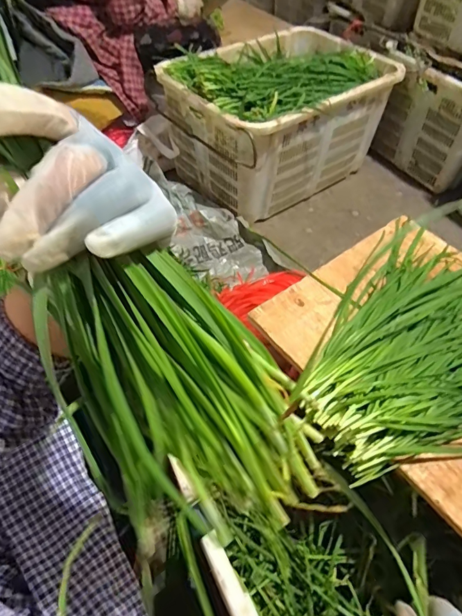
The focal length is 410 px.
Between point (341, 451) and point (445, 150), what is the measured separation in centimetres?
122.8

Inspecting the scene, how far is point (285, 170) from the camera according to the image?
1201mm

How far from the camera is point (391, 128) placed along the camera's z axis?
1.475 metres

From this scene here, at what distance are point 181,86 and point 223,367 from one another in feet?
3.734

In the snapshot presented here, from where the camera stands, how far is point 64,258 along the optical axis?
20.5cm

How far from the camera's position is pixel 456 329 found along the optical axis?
579 mm

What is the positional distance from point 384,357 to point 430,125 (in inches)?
45.25

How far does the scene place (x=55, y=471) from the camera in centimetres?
42.3

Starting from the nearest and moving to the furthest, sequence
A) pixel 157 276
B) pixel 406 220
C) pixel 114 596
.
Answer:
1. pixel 157 276
2. pixel 114 596
3. pixel 406 220

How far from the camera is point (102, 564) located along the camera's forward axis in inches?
15.38

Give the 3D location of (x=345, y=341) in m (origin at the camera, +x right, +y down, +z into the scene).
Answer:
(0.155, 0.046, 0.557)

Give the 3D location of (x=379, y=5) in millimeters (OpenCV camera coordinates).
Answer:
(544, -1109, 1507)

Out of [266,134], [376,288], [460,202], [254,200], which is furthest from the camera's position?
[460,202]

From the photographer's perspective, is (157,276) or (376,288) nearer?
(157,276)

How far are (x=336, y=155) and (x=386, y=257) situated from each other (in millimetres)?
744

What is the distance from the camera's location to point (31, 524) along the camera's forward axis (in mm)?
402

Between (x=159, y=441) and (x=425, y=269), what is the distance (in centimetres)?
57.8

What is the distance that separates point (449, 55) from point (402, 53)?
0.138 meters

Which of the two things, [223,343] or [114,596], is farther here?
[114,596]

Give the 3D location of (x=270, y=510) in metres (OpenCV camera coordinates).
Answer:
(0.025, 0.129, 0.261)

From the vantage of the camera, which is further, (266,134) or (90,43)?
(90,43)

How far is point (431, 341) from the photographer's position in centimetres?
56.1

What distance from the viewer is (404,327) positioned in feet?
1.894
